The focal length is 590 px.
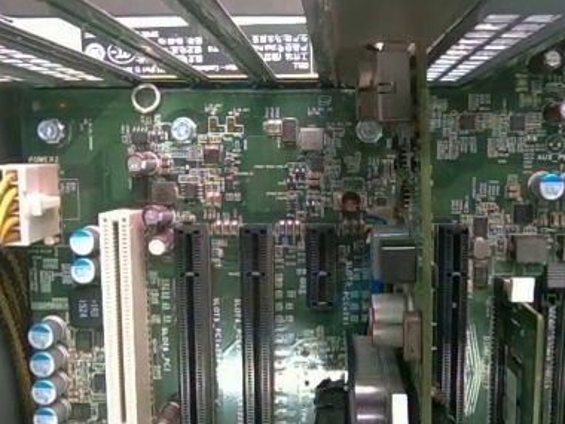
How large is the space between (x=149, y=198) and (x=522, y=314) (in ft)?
0.391

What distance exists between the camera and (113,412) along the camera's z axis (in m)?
0.185

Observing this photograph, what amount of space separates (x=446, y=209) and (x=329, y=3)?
107 millimetres

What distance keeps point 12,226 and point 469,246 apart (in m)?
0.133

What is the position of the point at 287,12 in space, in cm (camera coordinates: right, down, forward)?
(0.1, -3.4, 10.0)

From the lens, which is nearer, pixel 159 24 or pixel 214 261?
pixel 159 24

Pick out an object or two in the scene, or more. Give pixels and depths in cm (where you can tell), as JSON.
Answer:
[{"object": "green motherboard", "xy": [254, 153], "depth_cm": 18.6}, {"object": "gpu", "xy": [409, 301]}]

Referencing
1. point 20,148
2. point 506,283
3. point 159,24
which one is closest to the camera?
point 159,24

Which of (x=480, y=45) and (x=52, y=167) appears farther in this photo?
(x=52, y=167)

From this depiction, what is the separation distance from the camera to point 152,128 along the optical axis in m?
0.188

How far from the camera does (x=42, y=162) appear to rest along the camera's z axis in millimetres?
192

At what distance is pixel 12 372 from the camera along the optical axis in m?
0.197

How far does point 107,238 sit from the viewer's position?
0.180 meters

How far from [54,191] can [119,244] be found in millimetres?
28

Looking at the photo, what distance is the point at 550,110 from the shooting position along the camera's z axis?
0.175 m

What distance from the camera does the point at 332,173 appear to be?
0.185 m

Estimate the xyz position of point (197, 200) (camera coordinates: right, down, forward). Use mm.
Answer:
(-27, -4, 189)

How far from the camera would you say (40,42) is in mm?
123
